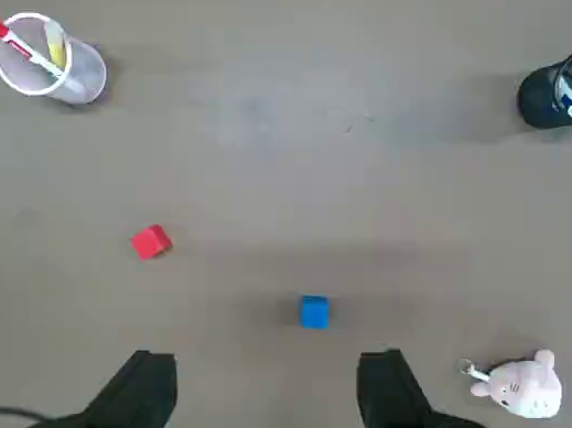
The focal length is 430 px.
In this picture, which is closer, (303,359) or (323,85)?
(323,85)

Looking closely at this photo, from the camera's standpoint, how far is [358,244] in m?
0.601

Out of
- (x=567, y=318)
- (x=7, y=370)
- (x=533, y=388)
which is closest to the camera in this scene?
(x=533, y=388)

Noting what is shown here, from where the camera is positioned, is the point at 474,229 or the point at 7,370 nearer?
the point at 474,229

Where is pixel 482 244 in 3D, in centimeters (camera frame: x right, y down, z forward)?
(27.8, 4.4, 59.4)

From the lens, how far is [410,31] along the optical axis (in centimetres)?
56.9

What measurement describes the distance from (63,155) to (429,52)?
52.3 centimetres

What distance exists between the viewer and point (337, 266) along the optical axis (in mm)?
605

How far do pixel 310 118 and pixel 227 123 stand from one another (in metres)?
0.113

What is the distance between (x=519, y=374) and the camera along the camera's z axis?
22.12 inches

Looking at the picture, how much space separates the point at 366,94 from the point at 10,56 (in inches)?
17.14

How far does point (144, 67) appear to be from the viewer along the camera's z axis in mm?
588

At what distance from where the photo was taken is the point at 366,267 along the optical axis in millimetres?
604

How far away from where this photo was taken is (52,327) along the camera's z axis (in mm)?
633

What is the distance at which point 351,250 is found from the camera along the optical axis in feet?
1.976

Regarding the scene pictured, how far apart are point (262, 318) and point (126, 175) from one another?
281 mm

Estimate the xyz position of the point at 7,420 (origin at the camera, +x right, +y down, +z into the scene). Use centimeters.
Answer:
(-42.8, 31.8, 65.3)

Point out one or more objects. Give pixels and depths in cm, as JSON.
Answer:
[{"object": "blue block", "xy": [314, 311], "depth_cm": 57.5}, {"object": "red block", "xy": [150, 242], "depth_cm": 57.5}]
